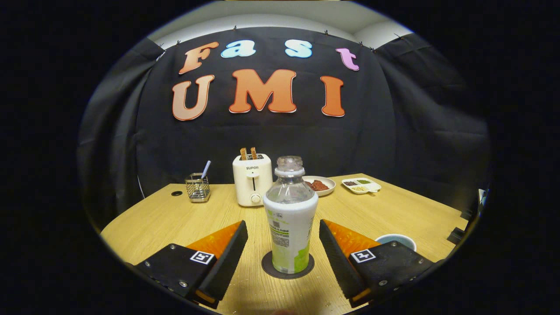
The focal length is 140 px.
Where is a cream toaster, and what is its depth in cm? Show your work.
Position in the image: (251, 169)
Endpoints: (234, 181), (272, 178)
Span in the image = √((272 − 234)² + (181 − 178)²) = 38 px
Actual span ≈ 11.4 cm
Distance from the camera = focal length × actual span ÷ span in the image = 140 × 11.4 ÷ 38 = 42.0 cm
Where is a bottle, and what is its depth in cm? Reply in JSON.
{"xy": [290, 199], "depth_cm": 12.2}
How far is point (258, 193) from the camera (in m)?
0.423
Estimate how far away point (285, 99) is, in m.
0.629
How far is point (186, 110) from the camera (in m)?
0.571
